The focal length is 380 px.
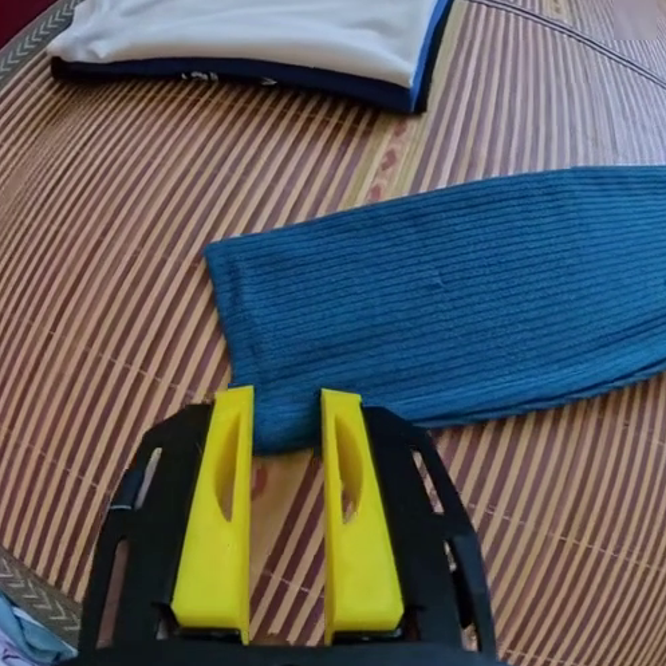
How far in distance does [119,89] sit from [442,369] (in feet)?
1.138

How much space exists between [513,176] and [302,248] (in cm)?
15.4

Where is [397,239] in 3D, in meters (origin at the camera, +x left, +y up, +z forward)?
(-0.038, 0.055, 0.220)

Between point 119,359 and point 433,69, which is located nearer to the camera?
point 119,359

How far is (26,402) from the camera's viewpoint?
17.8 cm

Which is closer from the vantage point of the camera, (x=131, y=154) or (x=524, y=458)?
(x=524, y=458)

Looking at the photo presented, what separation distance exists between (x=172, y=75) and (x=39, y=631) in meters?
0.417

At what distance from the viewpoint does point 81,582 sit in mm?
146

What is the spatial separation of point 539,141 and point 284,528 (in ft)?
1.019

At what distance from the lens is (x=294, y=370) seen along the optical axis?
19.4cm

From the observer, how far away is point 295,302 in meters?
0.200

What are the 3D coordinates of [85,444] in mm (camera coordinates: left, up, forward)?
(138, -59, 174)

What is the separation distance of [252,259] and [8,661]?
28.7 centimetres

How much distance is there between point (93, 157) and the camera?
24.0 centimetres

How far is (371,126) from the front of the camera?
25.2 centimetres

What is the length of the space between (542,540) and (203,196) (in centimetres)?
28.2

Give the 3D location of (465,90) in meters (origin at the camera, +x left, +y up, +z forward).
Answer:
(-0.109, 0.194, 0.265)

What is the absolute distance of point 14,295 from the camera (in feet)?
0.659

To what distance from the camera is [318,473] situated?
175 mm

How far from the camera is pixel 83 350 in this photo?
0.628 feet

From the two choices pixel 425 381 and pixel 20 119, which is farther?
pixel 20 119
